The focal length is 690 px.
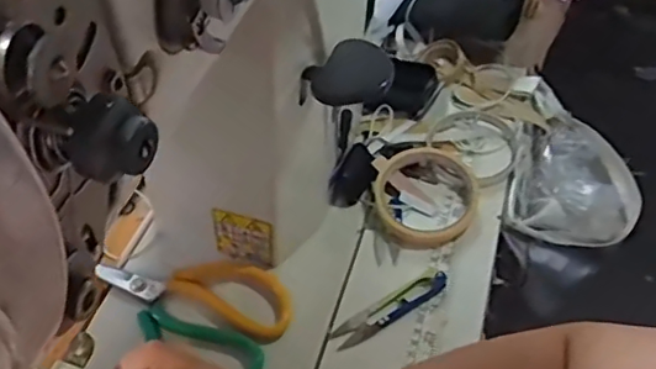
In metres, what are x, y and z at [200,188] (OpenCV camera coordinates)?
(-0.097, 0.003, 0.524)

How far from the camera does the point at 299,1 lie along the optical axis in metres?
0.37

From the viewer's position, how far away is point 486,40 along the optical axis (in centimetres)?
71.9

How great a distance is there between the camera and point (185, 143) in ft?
1.62

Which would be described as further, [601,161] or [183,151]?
[601,161]

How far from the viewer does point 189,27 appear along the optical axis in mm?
223

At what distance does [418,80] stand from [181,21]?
0.47 meters

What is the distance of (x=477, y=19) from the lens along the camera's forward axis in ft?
2.24

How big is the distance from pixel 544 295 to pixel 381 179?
7.89 inches

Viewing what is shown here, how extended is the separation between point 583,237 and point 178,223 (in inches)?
13.82

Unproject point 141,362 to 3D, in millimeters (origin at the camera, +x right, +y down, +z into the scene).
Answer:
(-91, 86, 335)

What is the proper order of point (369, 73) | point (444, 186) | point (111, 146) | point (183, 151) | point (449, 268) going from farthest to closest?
point (444, 186) > point (449, 268) > point (183, 151) > point (369, 73) > point (111, 146)

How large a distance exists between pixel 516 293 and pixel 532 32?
336mm

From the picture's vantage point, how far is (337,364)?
601 mm

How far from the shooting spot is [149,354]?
34.0 centimetres

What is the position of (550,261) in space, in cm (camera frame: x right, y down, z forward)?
(20.4, 7.0, 63.4)

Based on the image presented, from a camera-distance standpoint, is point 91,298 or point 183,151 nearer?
point 91,298

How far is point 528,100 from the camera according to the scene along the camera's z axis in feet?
2.25

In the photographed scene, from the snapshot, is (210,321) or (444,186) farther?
(444,186)

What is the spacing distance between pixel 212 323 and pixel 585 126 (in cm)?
41.2

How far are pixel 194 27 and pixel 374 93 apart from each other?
0.23 metres

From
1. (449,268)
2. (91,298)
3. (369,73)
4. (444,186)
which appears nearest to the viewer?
(91,298)

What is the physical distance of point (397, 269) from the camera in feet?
1.89
